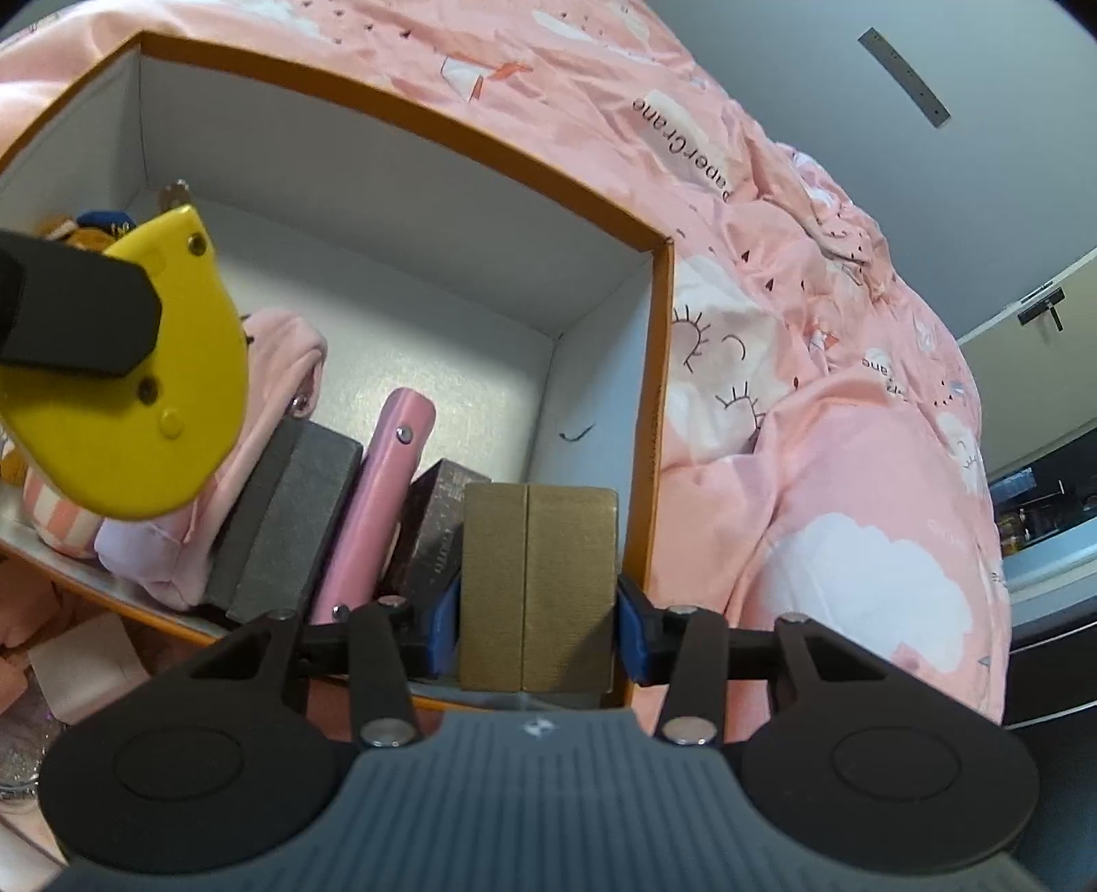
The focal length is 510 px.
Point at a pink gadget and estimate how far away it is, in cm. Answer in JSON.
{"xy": [405, 423], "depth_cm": 18.2}
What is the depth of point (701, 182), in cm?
53.8
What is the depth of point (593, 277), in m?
0.26
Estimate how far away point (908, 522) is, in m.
0.29
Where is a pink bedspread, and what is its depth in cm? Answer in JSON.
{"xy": [824, 481], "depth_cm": 34.0}
